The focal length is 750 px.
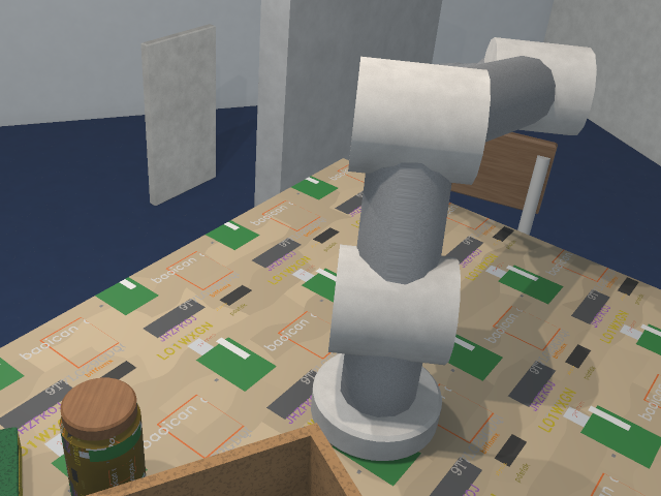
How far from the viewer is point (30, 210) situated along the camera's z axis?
9.001 ft

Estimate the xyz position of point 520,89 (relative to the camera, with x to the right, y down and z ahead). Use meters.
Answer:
(0.190, -0.159, 0.750)

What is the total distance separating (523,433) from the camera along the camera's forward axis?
78.0 centimetres

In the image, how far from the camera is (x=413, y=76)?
0.625m

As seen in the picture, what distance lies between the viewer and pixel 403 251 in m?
0.654

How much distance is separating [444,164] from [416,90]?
6.7 cm

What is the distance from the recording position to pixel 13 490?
0.635 meters

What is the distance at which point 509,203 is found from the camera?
1.674 m

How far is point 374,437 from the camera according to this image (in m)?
0.714

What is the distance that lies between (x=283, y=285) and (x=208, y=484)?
36.4 centimetres

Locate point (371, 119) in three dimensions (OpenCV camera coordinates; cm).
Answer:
(3.4, -10.6, 61.6)

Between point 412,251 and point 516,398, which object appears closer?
point 412,251

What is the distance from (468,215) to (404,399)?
478 millimetres

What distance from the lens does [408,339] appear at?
2.172ft

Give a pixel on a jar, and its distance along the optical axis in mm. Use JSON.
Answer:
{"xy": [101, 435], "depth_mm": 601}

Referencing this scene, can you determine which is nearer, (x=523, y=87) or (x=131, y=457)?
(x=131, y=457)

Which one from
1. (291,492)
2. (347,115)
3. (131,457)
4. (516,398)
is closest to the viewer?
(131,457)

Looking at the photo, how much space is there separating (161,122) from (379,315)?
219.2 cm
